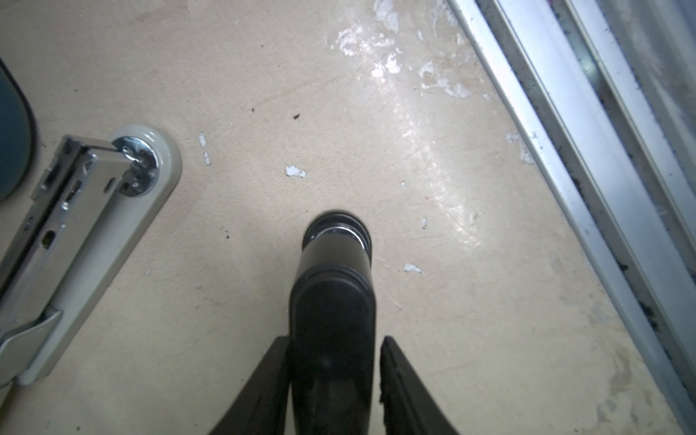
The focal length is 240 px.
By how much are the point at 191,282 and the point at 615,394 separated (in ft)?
0.805

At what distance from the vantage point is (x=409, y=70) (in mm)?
126

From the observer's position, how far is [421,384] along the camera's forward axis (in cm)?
6.8

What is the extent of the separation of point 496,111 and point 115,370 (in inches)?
9.97

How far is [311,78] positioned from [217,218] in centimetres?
8.7

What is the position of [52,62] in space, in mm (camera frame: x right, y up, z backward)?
(-151, 74, -130)

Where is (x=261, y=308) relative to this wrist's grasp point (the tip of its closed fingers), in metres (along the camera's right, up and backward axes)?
(-0.040, -0.001, -0.043)

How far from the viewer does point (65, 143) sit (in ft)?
0.323

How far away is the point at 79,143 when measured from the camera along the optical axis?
3.90 inches

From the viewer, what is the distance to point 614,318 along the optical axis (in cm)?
13.4

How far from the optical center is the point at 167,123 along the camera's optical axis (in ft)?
0.430

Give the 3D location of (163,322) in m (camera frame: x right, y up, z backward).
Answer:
(-0.098, -0.061, -0.140)

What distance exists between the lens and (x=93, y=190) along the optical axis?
0.350 feet

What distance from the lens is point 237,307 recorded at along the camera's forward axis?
138 millimetres

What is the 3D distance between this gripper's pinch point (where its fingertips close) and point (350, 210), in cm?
6.4

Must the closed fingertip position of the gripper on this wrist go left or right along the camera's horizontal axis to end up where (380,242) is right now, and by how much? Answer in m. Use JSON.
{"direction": "right", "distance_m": 0.026}

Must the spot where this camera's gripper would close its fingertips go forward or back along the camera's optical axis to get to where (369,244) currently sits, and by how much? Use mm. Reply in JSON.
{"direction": "forward", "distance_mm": 34}

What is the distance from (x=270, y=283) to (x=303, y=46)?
0.119m

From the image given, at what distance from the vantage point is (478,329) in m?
0.136

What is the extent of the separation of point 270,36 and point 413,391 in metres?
0.153

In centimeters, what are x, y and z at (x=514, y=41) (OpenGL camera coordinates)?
(9.6, 8.3, -12.9)

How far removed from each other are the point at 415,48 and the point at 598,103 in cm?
10.0
